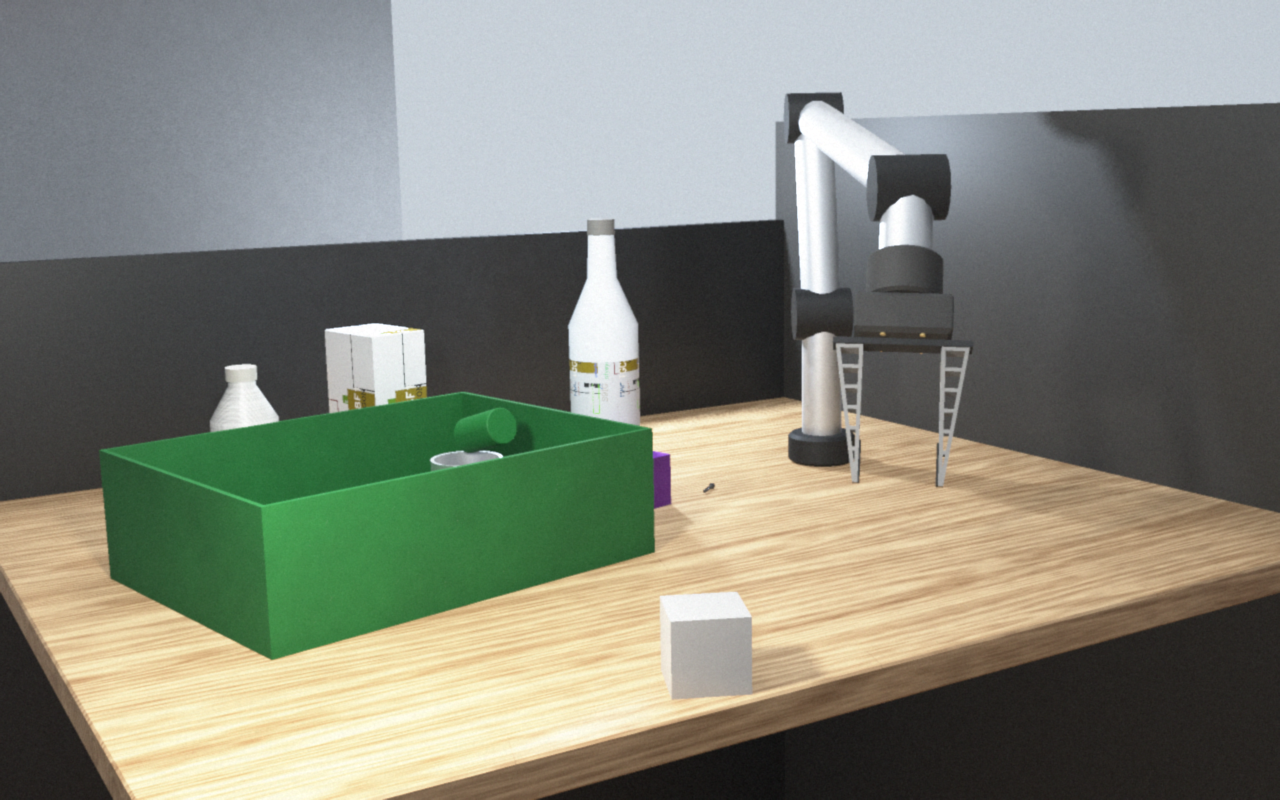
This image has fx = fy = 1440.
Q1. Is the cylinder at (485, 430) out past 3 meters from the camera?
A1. nope

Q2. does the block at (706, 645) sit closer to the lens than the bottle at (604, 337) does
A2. yep

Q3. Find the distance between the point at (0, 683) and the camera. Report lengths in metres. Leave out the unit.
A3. 1.64

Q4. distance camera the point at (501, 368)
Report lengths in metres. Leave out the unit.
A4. 1.91

